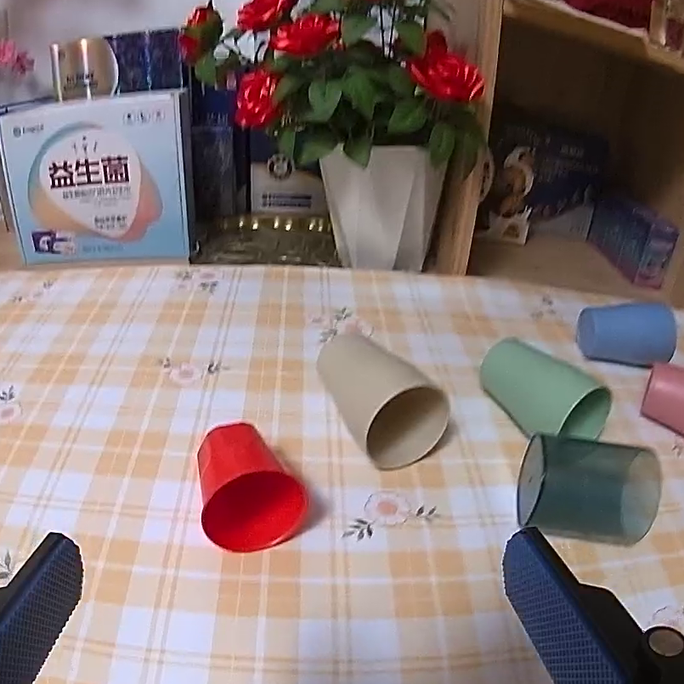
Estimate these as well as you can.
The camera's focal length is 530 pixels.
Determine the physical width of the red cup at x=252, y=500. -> Best guess: 6.3 centimetres.
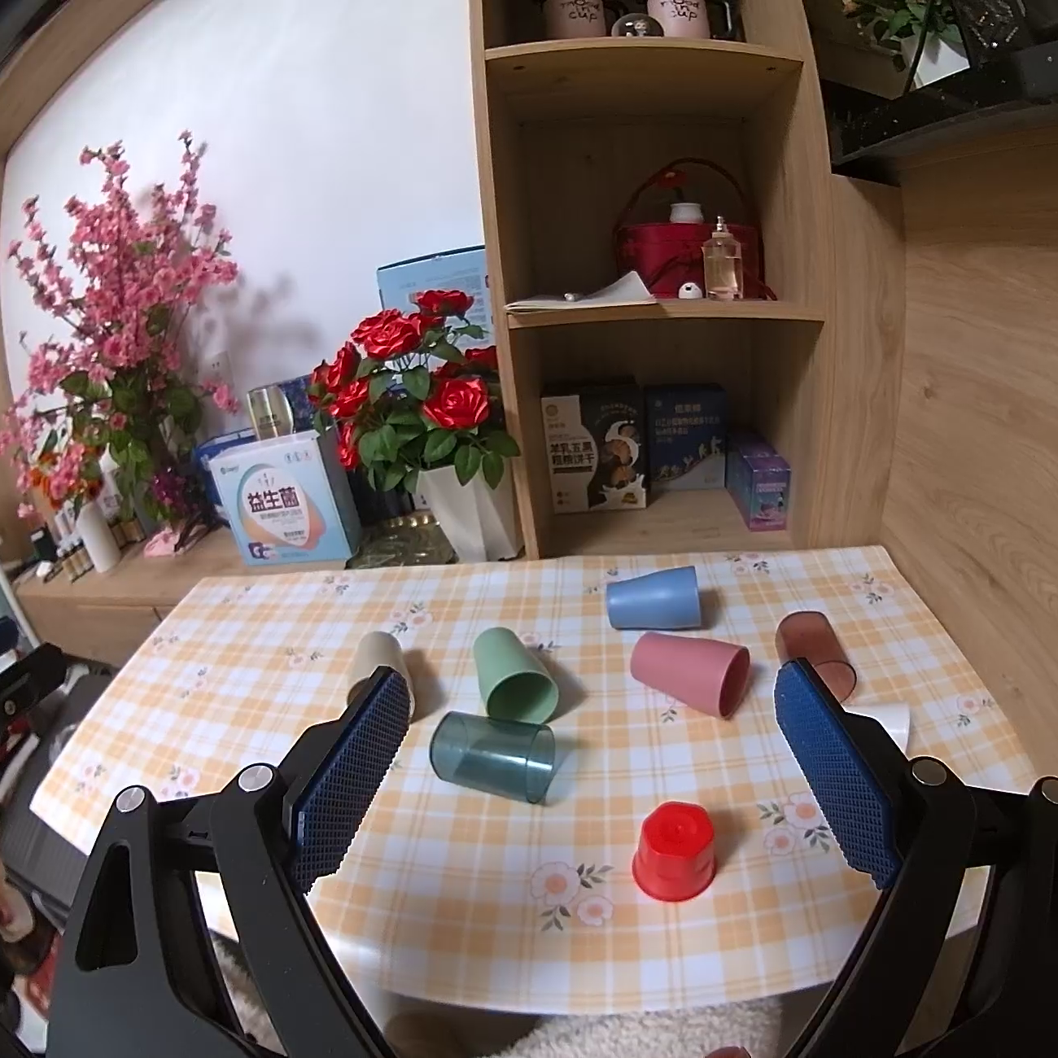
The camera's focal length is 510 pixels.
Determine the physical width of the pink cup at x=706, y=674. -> Best guess: 6.2 centimetres.
